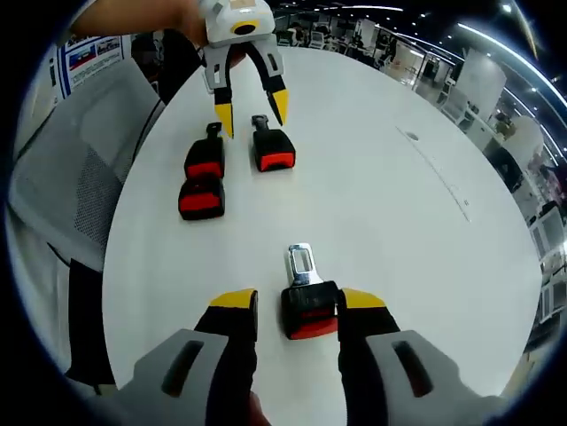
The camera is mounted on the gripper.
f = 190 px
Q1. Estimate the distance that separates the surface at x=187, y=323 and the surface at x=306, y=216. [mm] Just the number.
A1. 173

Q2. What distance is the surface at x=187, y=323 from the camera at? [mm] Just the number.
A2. 132

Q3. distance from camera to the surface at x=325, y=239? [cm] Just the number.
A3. 20

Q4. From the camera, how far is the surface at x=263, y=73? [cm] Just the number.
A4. 19

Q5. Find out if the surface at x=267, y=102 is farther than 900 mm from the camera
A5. No.

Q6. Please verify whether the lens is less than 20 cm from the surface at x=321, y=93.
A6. No.

